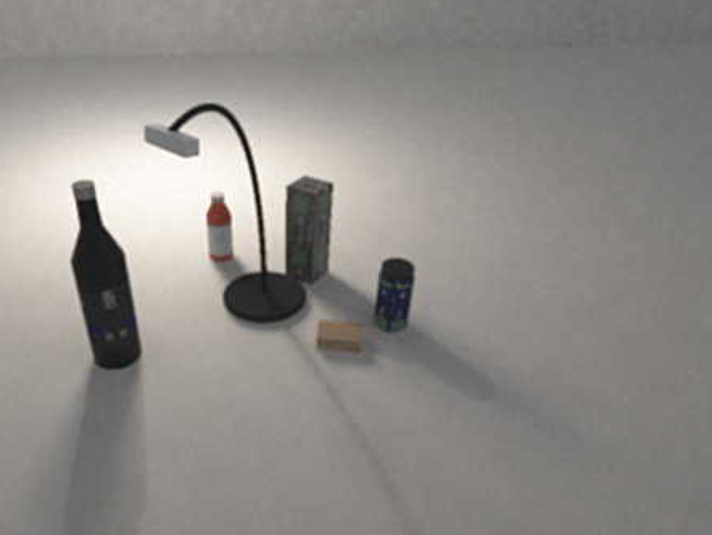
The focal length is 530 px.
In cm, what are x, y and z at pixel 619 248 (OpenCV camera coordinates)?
(59.9, -4.3, 128.7)

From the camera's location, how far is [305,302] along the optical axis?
994 mm

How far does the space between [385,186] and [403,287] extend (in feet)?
2.20

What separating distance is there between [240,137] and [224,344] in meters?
0.34

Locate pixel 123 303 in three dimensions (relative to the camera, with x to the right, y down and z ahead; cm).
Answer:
(-34.7, 5.4, 76.3)

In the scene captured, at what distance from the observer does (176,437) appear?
0.71 m

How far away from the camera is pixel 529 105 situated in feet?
7.73

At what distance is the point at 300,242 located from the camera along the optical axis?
3.347 ft

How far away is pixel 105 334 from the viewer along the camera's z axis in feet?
2.52

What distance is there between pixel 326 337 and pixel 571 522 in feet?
1.38

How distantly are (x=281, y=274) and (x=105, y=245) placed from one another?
392mm

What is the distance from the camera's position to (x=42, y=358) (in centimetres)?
81.3

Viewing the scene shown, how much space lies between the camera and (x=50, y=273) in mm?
1017

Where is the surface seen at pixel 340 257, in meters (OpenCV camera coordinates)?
(-0.035, -0.023, 1.160)

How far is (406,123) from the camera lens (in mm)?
2037

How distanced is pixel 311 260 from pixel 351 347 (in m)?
0.21

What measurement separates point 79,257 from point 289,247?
41.8 centimetres

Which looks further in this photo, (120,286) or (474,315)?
(474,315)

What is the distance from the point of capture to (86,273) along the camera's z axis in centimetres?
71.1
